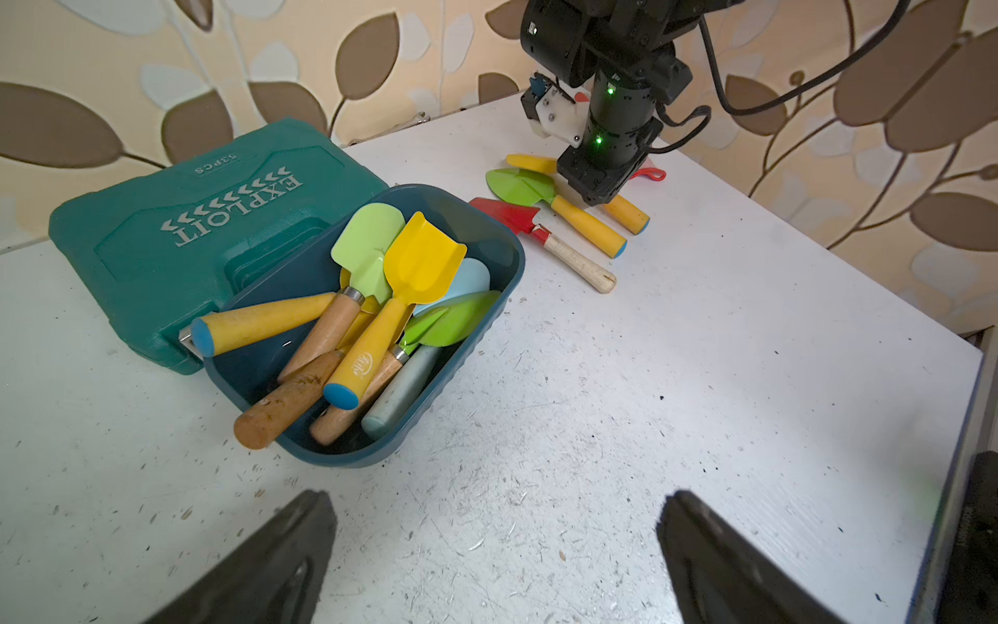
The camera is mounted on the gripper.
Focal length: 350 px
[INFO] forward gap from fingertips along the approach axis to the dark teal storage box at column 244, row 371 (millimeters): 153
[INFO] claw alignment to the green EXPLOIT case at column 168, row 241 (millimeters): 281 to the left and 4 up
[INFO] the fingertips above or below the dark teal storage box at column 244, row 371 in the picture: below
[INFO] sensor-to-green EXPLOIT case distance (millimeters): 296
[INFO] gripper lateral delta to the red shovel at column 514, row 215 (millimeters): 20 to the right
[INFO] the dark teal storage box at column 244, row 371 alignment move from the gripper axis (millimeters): 192 to the left and 69 down
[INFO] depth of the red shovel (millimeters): 415
